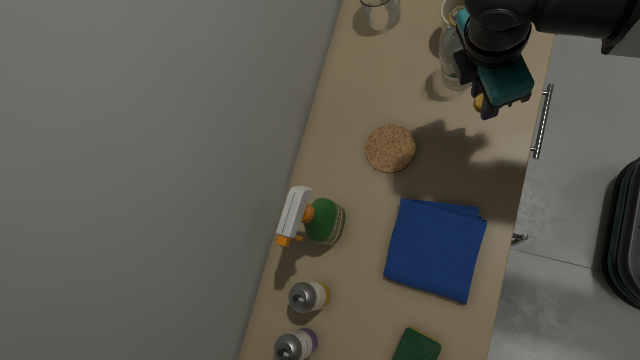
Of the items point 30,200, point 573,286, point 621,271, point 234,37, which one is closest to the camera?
point 30,200

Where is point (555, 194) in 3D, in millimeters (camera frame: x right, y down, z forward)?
(823, 51, 1417)

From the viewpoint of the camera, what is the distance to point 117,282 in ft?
1.579

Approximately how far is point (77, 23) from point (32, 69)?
0.061m

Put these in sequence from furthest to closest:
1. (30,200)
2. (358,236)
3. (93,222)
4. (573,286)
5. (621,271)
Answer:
(573,286) > (621,271) > (358,236) > (93,222) > (30,200)

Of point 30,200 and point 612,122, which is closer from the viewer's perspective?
point 30,200

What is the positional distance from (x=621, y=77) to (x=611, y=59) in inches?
3.01

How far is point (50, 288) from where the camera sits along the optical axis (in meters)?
0.403

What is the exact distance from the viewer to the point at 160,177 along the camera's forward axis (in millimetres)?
511

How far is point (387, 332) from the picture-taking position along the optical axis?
733 millimetres

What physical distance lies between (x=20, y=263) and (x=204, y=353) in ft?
1.313

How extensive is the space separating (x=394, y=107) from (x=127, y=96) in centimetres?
52.9

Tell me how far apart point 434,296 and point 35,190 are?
0.615 metres

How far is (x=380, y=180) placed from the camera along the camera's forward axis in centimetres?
79.8

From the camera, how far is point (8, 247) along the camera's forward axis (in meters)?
0.357

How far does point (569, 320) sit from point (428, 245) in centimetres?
92.7

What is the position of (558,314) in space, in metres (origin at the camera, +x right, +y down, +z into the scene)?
(0.786, 0.444, 1.336)

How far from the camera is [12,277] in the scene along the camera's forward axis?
36.6cm

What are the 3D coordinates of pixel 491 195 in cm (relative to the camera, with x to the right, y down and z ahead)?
(30.9, 2.8, 72.9)

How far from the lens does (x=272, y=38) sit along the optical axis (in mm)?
685

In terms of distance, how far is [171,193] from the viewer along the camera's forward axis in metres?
0.535

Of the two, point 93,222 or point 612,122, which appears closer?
point 93,222

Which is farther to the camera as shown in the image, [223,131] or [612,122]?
[612,122]
